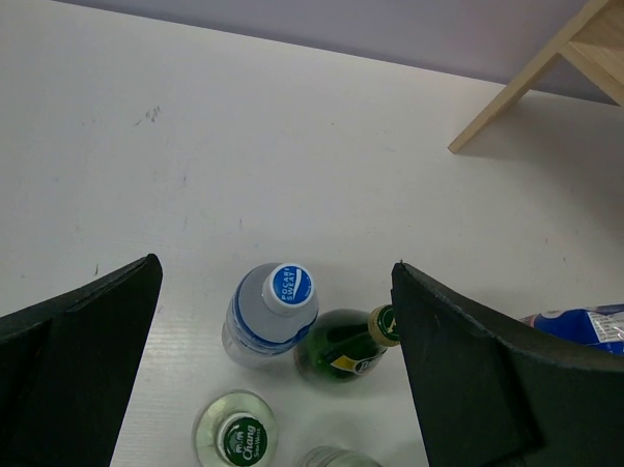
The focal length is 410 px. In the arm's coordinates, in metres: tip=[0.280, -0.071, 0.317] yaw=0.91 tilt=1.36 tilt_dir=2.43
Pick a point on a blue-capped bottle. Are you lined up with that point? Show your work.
Blue-capped bottle: at (273, 311)
Going straight down, the gripper lands at: (215, 370)
Offset right in the picture ≈ 0.022 m
Offset up in the picture ≈ 0.014 m
Picture right, in the arm's axes = (cos(yaw), sin(yaw)) = (cos(0.91), sin(0.91)) = (0.614, 0.790)
Picture up, in the arm's axes = (-sin(yaw), cos(yaw)) = (-0.790, 0.614)
Move = offset right * picture right + offset up * picture up = 0.022 * (0.614, 0.790) + 0.014 * (-0.790, 0.614) = (0.002, 0.026) m
Goal = tip + move = (0.280, -0.071) + (0.002, 0.026) = (0.282, -0.045) m
Length of the move = sqrt(0.002^2 + 0.026^2) = 0.026 m
Lined up (within 0.02 m)? 0.026 >= 0.02, so no
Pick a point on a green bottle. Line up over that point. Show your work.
Green bottle: at (346, 342)
Going straight down, the gripper lands at: (215, 370)
Offset right in the picture ≈ 0.094 m
Offset up in the picture ≈ 0.011 m
Picture right, in the arm's axes = (cos(yaw), sin(yaw)) = (cos(0.91), sin(0.91)) = (0.614, 0.790)
Picture up, in the arm's axes = (-sin(yaw), cos(yaw)) = (-0.790, 0.614)
Move = offset right * picture right + offset up * picture up = 0.094 * (0.614, 0.790) + 0.011 * (-0.790, 0.614) = (0.049, 0.081) m
Goal = tip + move = (0.280, -0.071) + (0.049, 0.081) = (0.329, 0.010) m
Length of the move = sqrt(0.049^2 + 0.081^2) = 0.095 m
Lined up before the move (within 0.02 m)? 0.095 >= 0.02, so no
